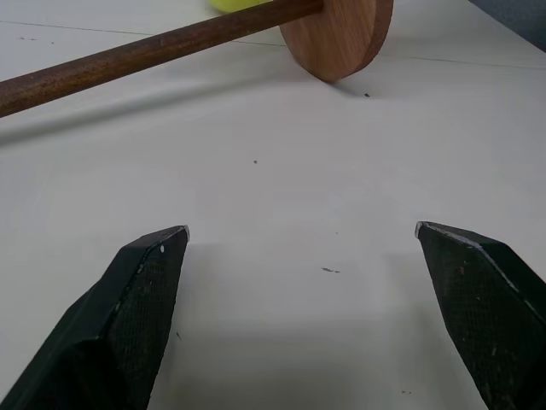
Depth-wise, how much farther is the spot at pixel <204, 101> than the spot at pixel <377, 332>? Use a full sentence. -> With the spot at pixel <377, 332> set to zero depth, the spot at pixel <204, 101> sits at 0.079 m.
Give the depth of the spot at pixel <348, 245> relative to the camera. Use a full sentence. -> By my estimate, the spot at pixel <348, 245> is 0.126 m from the camera.
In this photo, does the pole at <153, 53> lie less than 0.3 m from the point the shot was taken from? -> yes
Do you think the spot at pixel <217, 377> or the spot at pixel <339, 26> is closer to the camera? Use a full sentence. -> From the camera's viewpoint, the closer of the spot at pixel <217, 377> and the spot at pixel <339, 26> is the spot at pixel <217, 377>.
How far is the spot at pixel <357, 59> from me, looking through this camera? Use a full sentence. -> The spot at pixel <357, 59> appears at a camera distance of 0.172 m.
